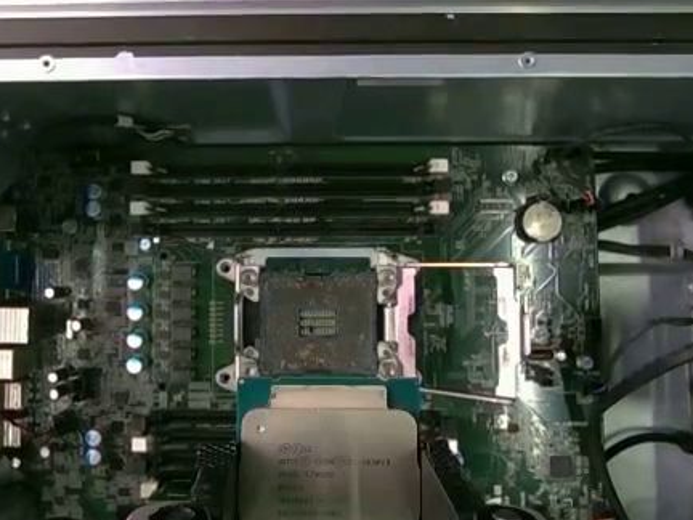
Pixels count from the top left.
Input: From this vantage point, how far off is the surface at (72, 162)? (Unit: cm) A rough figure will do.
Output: 32 centimetres
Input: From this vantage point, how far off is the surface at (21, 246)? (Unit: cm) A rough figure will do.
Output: 31 centimetres
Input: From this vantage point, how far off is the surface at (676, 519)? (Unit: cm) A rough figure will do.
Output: 35 centimetres
